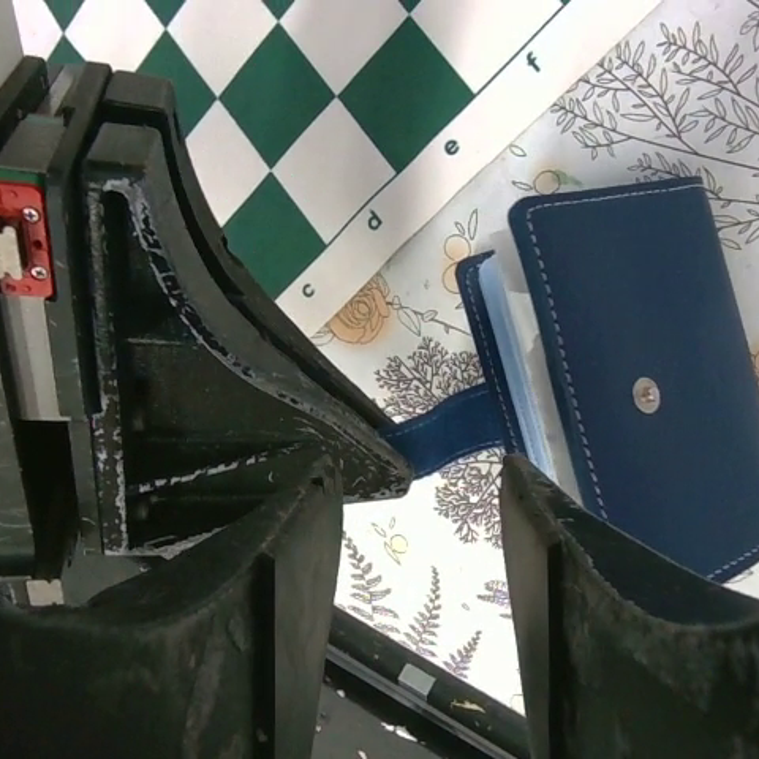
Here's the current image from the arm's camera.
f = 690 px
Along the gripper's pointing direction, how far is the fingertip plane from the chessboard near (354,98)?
Roughly 0.149 m

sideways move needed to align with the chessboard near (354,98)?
0.024 m to the left

